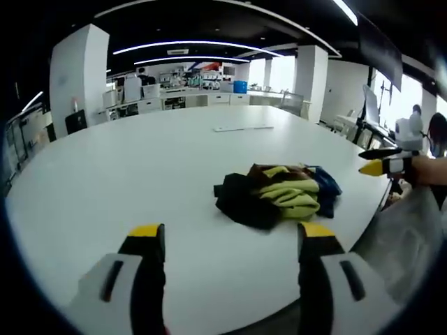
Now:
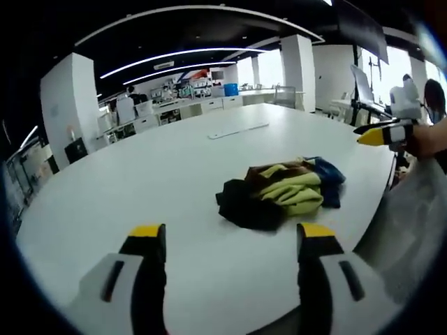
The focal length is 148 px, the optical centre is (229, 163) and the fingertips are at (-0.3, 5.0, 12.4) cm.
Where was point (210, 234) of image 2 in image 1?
[206, 227]
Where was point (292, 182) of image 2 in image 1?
[292, 185]
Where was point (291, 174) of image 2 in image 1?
[292, 178]
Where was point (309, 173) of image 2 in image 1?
[309, 180]
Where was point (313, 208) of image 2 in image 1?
[309, 214]
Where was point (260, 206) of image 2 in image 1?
[257, 204]
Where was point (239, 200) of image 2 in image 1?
[239, 195]
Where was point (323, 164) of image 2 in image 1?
[322, 174]
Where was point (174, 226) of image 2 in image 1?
[171, 216]
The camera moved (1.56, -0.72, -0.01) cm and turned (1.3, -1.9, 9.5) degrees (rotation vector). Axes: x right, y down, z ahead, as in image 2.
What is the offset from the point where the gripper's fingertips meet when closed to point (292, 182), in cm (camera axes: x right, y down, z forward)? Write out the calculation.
In image 1: (292, 185)
Lens distortion: small
Without the rotation = (292, 185) rotated by (-1.3, 1.9, -9.5) degrees = (301, 177)
Parallax in x = 301 - 292 = 9 px, too small to triangulate
Estimated depth ~ 23.1 cm
Right of the camera ~ 10.5 cm
Down from the camera ~ 3.2 cm
Offset = (right, down, depth) - fingertips = (10.5, 3.2, 23.1) - (-0.3, 5.0, 12.4) = (10.8, -1.8, 10.7) cm
Would the fingertips close on that exact spot? no
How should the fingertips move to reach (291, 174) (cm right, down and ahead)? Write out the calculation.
In image 1: (292, 178)
Lens distortion: small
Without the rotation = (292, 178) rotated by (-1.3, 1.9, -9.5) degrees = (300, 170)
Parallax in x = 300 - 291 = 9 px, too small to triangulate
Estimated depth ~ 24.5 cm
Right of the camera ~ 10.9 cm
Down from the camera ~ 2.0 cm
Offset = (right, down, depth) - fingertips = (10.9, 2.0, 24.5) - (-0.3, 5.0, 12.4) = (11.2, -3.0, 12.1) cm
Would the fingertips close on that exact spot? no
